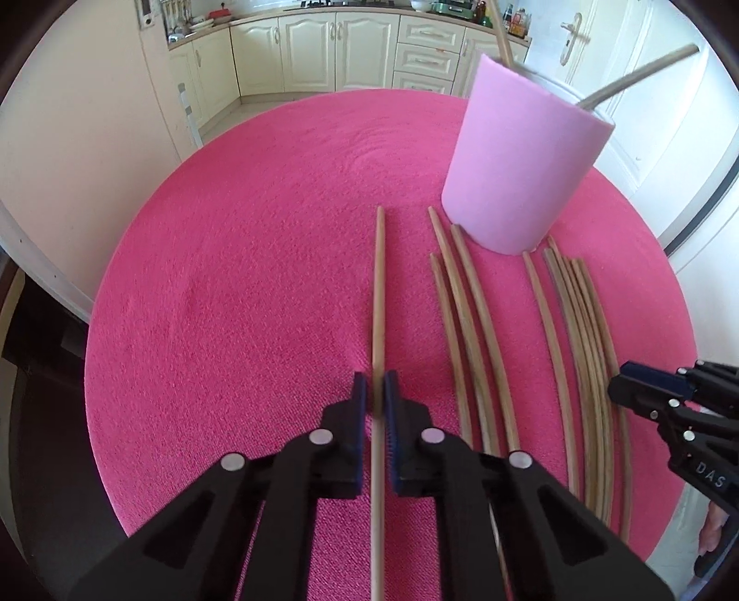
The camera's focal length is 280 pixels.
Give me the range from the camera to the pink tablecloth seen at x=259, y=277. Use mm. Answer 'can't see it' if you can't see it. Roughly 153 millimetres from the viewpoint.
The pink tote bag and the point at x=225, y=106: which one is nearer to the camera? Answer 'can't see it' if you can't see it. can't see it
In this picture, how far from the camera is the point at x=264, y=368 in mm? Roughly 130 millimetres.
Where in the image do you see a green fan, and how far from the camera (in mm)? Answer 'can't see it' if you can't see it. can't see it
Is a wooden chopstick visible? (yes/no) Yes
